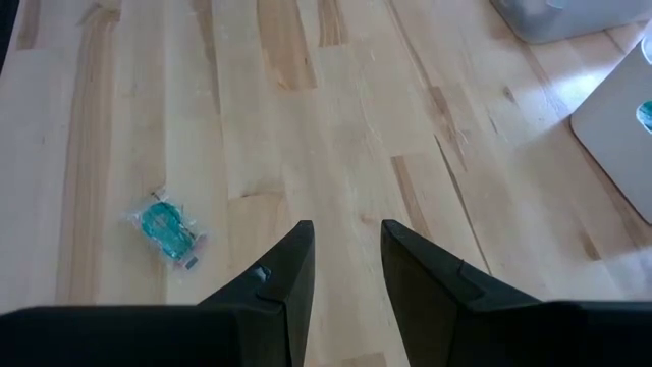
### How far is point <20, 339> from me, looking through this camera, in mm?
34 millimetres

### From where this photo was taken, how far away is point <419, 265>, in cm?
7.6 centimetres

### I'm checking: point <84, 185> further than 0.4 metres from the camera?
nope

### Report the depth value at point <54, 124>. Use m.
0.272 metres

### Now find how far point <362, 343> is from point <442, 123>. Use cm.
18.8 centimetres

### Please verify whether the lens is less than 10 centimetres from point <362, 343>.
nope

